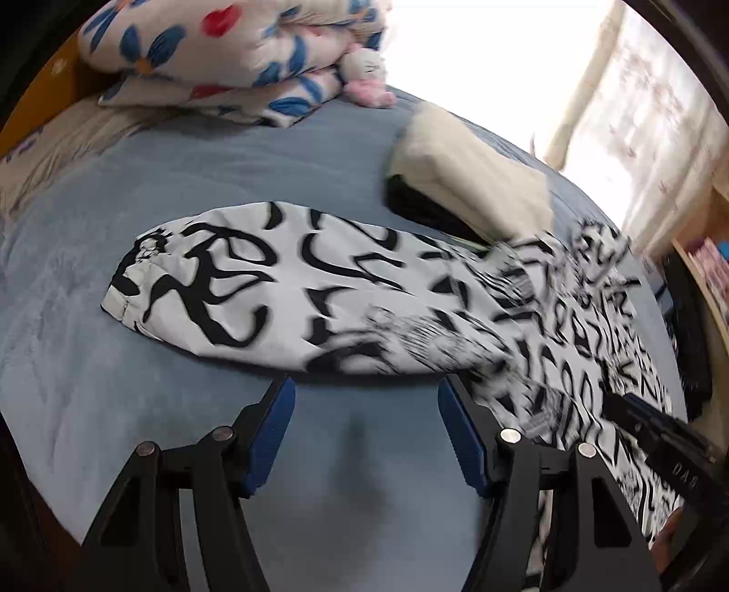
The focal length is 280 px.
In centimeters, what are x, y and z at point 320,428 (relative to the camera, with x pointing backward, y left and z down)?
(-17.6, 2.8, 8.1)

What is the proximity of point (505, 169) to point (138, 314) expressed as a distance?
553 millimetres

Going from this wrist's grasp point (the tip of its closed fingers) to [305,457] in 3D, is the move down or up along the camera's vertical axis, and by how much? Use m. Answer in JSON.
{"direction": "down", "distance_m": 0.063}

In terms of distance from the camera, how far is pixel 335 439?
0.573ft

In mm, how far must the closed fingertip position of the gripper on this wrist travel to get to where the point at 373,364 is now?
44

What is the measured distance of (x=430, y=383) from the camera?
21.9cm

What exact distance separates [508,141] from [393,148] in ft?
2.676

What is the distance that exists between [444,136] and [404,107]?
0.566 m

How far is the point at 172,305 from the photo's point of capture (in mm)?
180

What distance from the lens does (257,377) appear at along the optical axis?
185mm

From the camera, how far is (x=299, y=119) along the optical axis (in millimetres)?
484

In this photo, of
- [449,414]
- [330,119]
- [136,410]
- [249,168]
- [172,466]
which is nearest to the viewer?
[172,466]

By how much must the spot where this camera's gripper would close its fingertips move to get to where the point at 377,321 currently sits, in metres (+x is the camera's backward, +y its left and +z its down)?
(-0.070, -0.011, -0.025)

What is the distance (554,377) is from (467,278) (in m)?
0.151

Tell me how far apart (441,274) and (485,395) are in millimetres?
140

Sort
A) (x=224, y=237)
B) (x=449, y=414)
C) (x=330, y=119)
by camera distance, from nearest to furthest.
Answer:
1. (x=449, y=414)
2. (x=224, y=237)
3. (x=330, y=119)

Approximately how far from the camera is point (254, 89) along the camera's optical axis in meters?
0.385

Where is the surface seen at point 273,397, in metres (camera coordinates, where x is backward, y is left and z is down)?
(-0.095, 0.032, 0.032)

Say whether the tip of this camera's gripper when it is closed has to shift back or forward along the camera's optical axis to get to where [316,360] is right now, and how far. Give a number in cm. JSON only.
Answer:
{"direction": "forward", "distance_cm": 4.2}

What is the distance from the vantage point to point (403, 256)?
0.307m

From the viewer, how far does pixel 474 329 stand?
0.204m

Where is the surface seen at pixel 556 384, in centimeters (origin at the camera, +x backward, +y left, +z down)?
(-24.2, -21.0, 8.2)

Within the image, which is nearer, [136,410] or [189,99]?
[136,410]

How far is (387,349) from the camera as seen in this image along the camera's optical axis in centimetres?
17.7

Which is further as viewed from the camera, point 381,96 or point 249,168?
point 381,96

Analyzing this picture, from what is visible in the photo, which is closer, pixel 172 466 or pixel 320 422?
pixel 172 466

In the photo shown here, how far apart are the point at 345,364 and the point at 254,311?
0.078 metres
